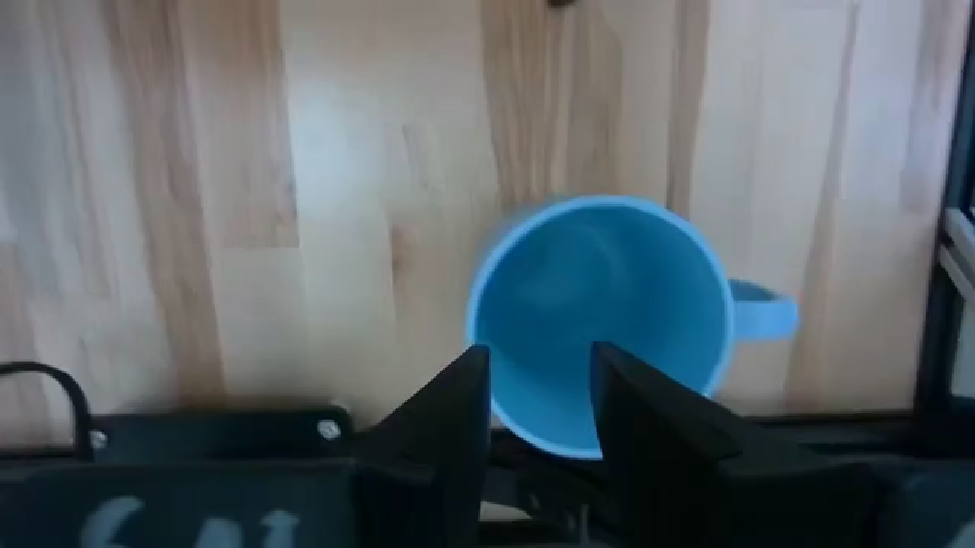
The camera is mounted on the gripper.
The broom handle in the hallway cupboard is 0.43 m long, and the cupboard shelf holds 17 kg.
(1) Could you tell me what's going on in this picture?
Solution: A robot gripper with two black fingers is positioned over the edge of a blue mug on a light wooden surface.
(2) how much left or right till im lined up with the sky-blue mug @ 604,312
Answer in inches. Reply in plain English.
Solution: Maybe 1.8 inches right.
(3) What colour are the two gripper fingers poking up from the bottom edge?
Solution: The gripper fingers are black.
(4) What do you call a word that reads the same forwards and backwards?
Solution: A palindrome
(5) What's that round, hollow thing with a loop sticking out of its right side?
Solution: A blue mug
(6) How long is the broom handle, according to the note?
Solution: 0.43 m
